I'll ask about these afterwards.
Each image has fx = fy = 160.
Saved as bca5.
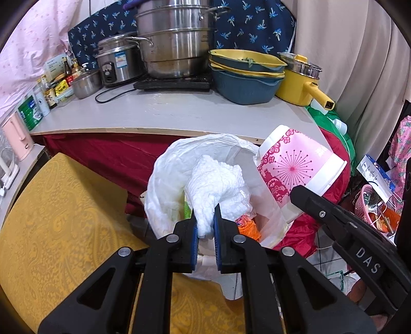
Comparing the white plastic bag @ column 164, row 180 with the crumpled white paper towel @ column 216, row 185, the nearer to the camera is the crumpled white paper towel.
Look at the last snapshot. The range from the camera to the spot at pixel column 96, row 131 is 367 mm.
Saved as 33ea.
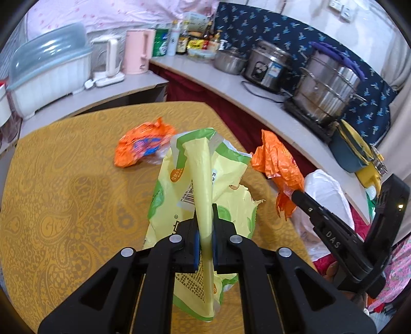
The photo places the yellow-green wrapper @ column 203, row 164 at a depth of 98 mm.
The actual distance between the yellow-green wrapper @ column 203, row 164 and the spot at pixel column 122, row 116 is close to 373 mm.
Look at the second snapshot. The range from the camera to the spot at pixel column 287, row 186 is 191 mm.
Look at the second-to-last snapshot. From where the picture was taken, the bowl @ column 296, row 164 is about 133 mm away.
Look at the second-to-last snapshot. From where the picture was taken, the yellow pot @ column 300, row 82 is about 382 mm away.
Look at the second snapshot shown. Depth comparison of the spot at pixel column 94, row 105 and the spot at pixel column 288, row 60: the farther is the spot at pixel column 288, row 60.
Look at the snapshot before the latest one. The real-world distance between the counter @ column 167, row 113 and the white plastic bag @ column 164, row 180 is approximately 196 mm.
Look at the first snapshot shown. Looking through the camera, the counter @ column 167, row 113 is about 387 mm away.
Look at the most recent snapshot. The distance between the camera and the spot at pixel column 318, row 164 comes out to 427 mm.
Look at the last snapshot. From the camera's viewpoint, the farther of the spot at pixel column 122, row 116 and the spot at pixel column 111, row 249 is the spot at pixel column 122, row 116.
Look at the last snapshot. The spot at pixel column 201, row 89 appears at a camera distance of 620 mm.
